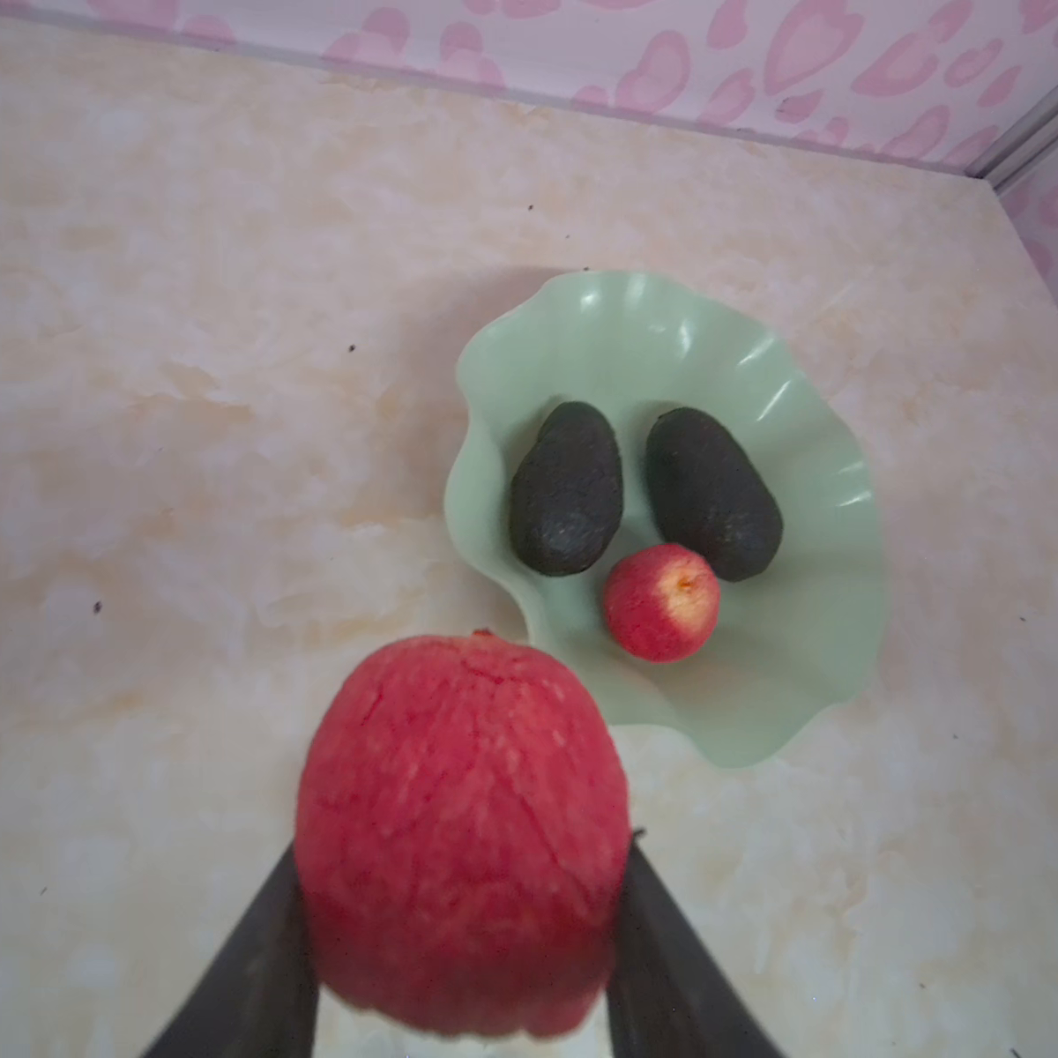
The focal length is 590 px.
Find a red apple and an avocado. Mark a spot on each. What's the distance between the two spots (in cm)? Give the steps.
Red apple: pixel (660, 585), depth ~ 26.6 cm
Avocado: pixel (566, 482), depth ~ 26.9 cm
Gap across the image ~ 6.0 cm
Depth gap = 26.9 - 26.6 = 0.3 cm
Total distance = sqrt(gap across the image**2 + depth gap**2) = sqrt(6.0**2 + 0.3**2) = 6.0 cm
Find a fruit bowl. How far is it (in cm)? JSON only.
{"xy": [614, 339], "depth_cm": 32.0}
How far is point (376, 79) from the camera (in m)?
0.400
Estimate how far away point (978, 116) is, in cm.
56.0
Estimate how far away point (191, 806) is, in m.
0.234
